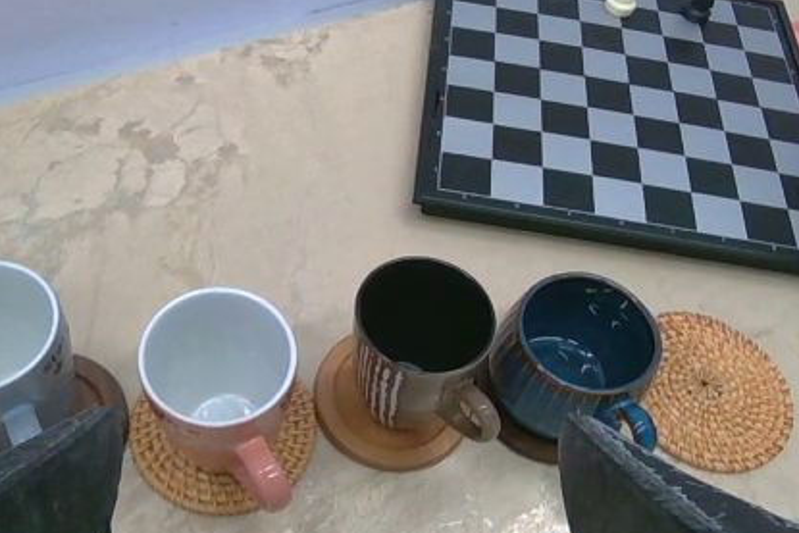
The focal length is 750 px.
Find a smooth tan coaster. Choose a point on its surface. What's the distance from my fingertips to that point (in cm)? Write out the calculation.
Where the fingertips would meet: at (338, 430), depth: about 14.8 cm
Smooth tan coaster: at (387, 449), depth: about 40.5 cm
Forward = object depth - fingertip depth = 40.5 - 14.8 = 25.7 cm
Right of the fingertips: about 1.2 cm
Down from the fingertips: about 5.3 cm
Distance = sqrt(forward^2 + right^2 + down^2) = sqrt(25.7^2 + 1.2^2 + 5.3^2) = 26.3 cm
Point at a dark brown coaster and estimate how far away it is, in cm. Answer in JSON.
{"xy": [95, 385], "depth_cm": 40.5}
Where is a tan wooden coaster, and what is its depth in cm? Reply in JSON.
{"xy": [717, 397], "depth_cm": 44.9}
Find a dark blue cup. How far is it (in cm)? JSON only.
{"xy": [580, 343], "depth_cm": 44.1}
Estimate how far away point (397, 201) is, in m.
0.514
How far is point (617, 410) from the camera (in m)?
0.374
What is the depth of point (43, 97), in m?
0.530
